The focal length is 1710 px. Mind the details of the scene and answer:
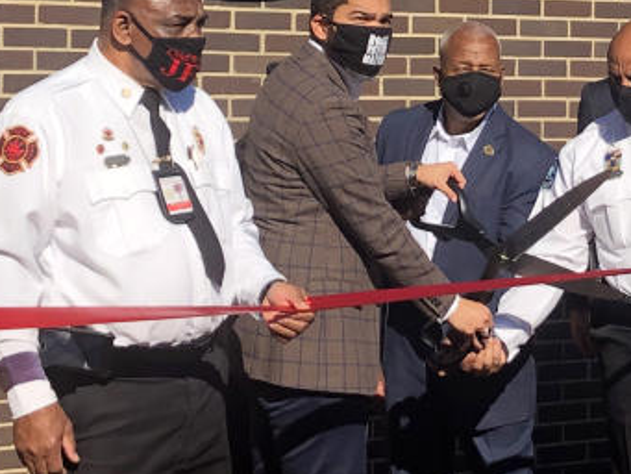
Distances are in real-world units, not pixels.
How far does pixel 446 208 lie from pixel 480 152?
0.23 metres

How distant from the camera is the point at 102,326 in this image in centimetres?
442

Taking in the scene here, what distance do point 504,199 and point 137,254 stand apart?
2.11 metres

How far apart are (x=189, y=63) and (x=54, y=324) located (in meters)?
0.78

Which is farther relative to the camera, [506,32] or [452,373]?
[506,32]

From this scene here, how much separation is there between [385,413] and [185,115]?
2467mm

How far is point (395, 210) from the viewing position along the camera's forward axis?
5.62m

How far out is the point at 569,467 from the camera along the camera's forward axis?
7.67 meters

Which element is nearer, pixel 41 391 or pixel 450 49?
pixel 41 391

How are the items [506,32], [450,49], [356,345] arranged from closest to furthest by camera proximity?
[356,345] < [450,49] < [506,32]

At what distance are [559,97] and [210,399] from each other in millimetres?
3418

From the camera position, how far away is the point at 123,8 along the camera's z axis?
4.53 m

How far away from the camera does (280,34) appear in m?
7.16

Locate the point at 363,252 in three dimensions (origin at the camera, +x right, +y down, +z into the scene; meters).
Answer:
(0.15, 0.05, 5.27)

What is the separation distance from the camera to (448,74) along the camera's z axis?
242 inches

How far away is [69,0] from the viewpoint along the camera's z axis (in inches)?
271

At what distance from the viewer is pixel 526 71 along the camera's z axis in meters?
7.52

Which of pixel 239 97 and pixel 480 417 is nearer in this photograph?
pixel 480 417

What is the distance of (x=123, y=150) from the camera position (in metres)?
4.43

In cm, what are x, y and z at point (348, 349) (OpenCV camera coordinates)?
(10, 33, 514)

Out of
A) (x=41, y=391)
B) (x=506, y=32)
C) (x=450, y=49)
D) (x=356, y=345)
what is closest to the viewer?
(x=41, y=391)

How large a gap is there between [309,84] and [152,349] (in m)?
1.12

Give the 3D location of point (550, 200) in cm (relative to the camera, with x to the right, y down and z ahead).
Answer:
(77, -12, 560)
